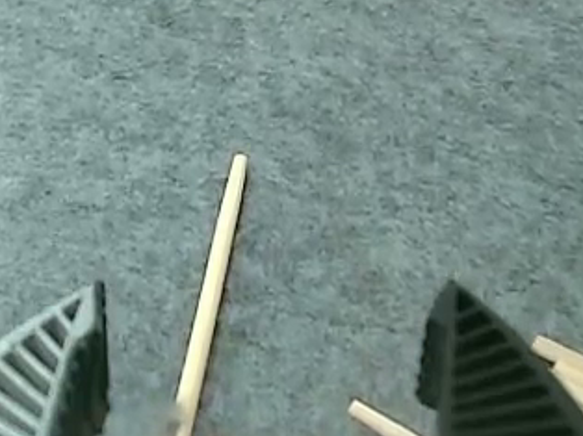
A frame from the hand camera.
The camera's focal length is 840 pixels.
the point at 136,173 depth (from camera)	10.3 in.
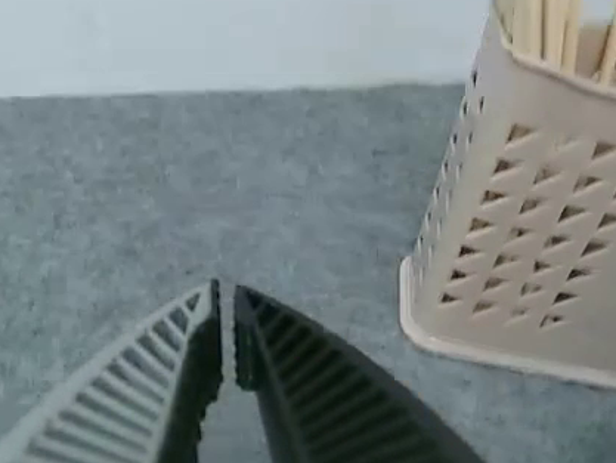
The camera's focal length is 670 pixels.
the basket at 557,252 depth (from camera)	11.3 in.
